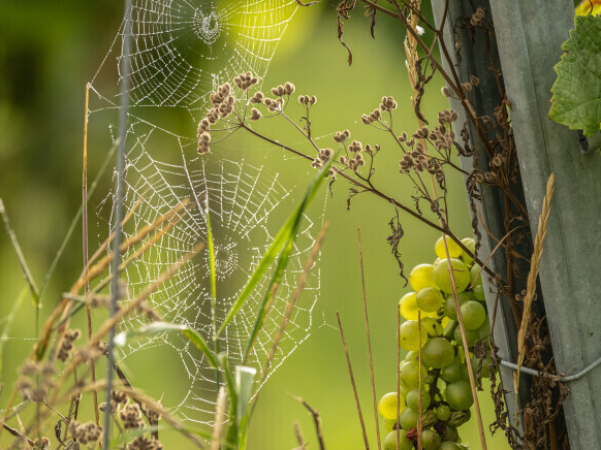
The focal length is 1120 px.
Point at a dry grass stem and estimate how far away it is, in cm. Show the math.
Position in the image: (533, 274)
Endpoints: (516, 393), (551, 174)
Span in pixels = √((551 − 516)² + (393 − 174)²) = 222 px
Physical span ≈ 11.0 cm
Distance from the camera = focal length × physical span ÷ span in pixels = 1120 × 11.0 ÷ 222 = 55.5 cm
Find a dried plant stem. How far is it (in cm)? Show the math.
Position in the image: (87, 245)
Endpoints: (87, 84), (99, 424)
Span in pixels = √((99 − 87)² + (424 − 84)²) = 340 px
Physical span ≈ 18.3 cm
Distance from the camera = focal length × physical span ÷ span in pixels = 1120 × 18.3 ÷ 340 = 60.3 cm
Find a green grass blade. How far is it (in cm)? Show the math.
Position in the image: (286, 251)
Endpoints: (243, 360), (331, 158)
Span in pixels = √((331 − 243)² + (360 − 158)²) = 220 px
Physical span ≈ 10.0 cm
Distance from the camera = focal length × physical span ÷ span in pixels = 1120 × 10.0 ÷ 220 = 50.9 cm
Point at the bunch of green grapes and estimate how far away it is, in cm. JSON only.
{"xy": [436, 361], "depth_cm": 68.1}
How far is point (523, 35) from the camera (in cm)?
61.6
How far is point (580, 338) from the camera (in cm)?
62.3
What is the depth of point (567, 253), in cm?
62.3
